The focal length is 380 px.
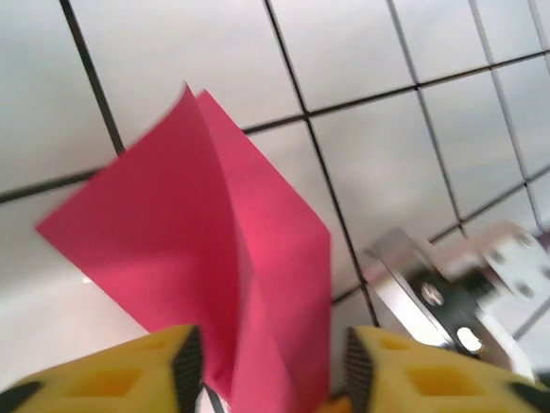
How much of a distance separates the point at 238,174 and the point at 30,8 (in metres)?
0.107

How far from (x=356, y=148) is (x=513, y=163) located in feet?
0.562

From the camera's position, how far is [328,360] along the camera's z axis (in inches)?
7.72

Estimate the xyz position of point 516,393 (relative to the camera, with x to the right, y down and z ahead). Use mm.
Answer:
(39, 30, 61)

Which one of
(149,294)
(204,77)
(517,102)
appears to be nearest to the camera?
(149,294)

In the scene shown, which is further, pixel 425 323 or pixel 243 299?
pixel 243 299

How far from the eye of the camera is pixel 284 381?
18.3 cm

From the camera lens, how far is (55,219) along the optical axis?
0.141m

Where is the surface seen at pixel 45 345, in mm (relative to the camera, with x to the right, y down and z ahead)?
(-84, 51, 135)

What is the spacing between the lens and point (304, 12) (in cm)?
21.3

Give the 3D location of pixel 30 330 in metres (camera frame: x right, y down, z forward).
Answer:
(-0.089, 0.045, 0.133)

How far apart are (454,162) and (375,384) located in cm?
23.6

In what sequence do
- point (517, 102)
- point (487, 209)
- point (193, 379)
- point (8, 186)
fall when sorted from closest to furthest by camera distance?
point (193, 379) < point (8, 186) < point (487, 209) < point (517, 102)

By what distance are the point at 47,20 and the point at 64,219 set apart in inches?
3.15

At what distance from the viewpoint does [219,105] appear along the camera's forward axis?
0.591ft

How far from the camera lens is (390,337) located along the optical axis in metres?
0.082

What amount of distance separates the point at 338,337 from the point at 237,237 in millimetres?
81

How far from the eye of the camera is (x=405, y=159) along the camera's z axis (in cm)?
24.3

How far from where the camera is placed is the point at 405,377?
6.7 cm

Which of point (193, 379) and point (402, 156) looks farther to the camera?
point (402, 156)

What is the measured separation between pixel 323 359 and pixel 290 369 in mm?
20

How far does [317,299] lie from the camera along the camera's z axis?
0.647 feet

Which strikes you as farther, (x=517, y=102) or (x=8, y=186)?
(x=517, y=102)
